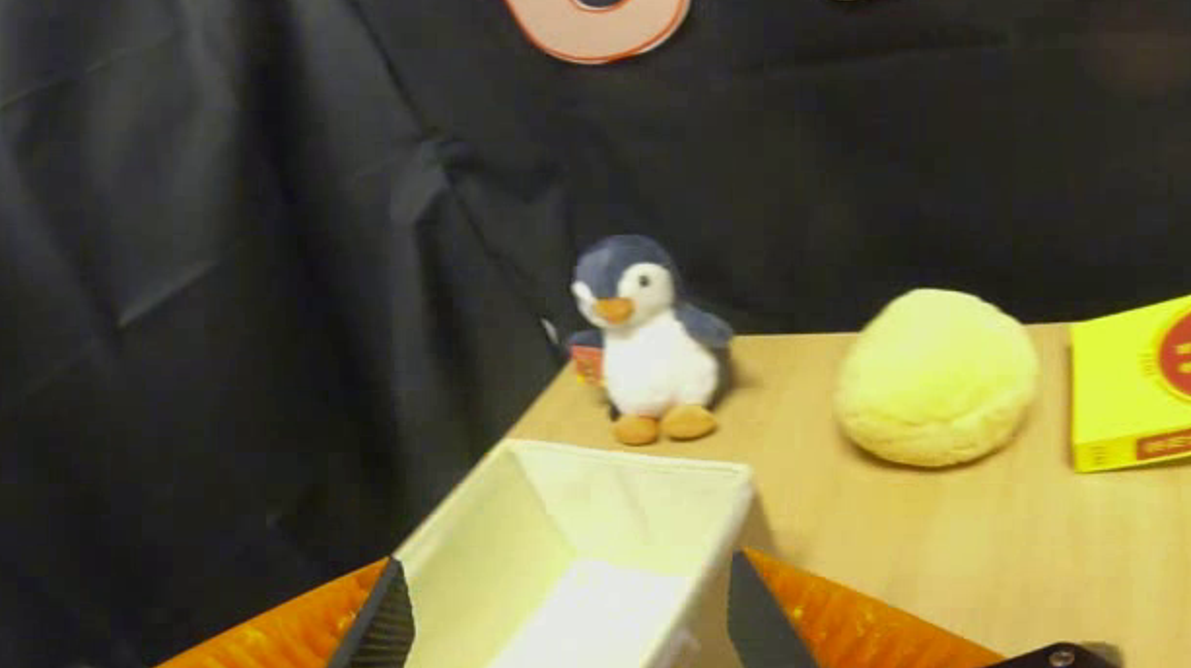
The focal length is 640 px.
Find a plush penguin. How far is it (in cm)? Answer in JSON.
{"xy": [647, 338], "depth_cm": 60.6}
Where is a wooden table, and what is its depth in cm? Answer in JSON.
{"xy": [1052, 575], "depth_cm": 30.4}
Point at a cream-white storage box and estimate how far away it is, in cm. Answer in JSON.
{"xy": [663, 496], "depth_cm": 37.1}
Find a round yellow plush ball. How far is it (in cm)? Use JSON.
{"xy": [935, 375], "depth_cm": 41.2}
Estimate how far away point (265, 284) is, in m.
0.88
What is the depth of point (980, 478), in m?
0.41
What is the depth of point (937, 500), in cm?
42.0
